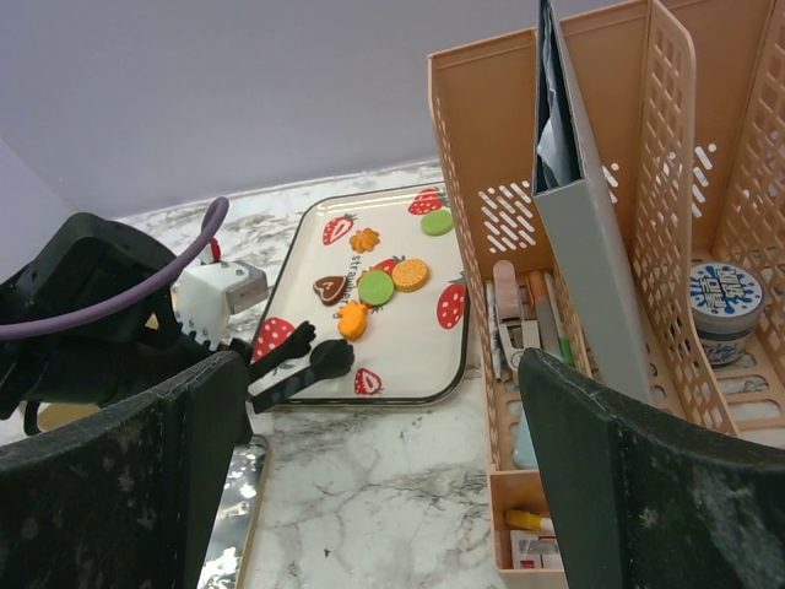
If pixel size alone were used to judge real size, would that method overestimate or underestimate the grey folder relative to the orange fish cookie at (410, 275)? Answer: overestimate
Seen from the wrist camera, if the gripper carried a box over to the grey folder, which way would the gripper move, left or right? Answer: right
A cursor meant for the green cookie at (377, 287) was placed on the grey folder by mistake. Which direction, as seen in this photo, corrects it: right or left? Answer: left
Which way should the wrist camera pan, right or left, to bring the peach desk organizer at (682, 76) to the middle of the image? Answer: right
